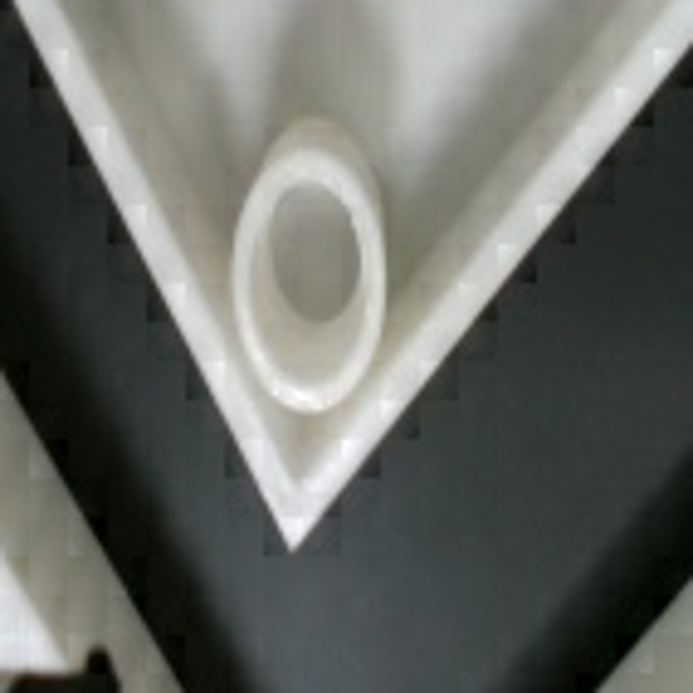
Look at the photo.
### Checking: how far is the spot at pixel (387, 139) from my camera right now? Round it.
0.19 m.

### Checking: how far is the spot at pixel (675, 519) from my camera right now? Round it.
0.20 m.

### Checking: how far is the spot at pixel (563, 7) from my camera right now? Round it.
0.18 m.

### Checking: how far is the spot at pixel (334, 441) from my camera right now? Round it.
0.17 m.

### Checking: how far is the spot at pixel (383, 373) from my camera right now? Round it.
0.17 m.

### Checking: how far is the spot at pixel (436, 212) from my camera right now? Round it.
0.19 m.

